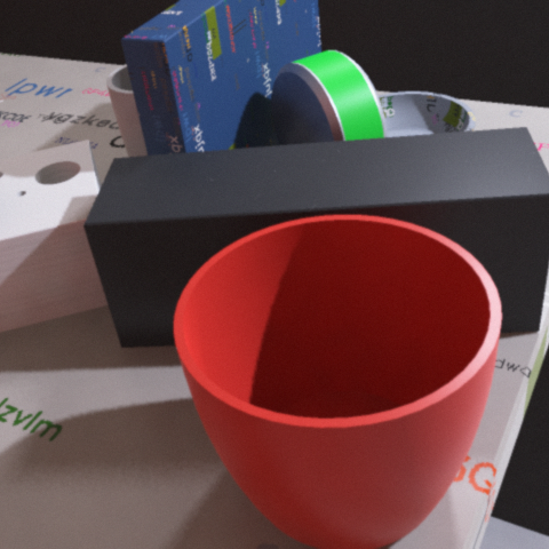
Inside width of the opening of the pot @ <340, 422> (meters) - 0.103 meters
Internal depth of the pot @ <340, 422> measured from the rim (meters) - 0.082 meters
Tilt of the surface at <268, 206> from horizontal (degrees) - 2°
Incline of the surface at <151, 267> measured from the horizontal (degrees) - 90°
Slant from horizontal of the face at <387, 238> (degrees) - 89°
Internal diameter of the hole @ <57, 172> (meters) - 0.026 meters
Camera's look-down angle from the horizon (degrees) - 37°
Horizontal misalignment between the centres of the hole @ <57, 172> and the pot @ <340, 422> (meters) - 0.226 meters
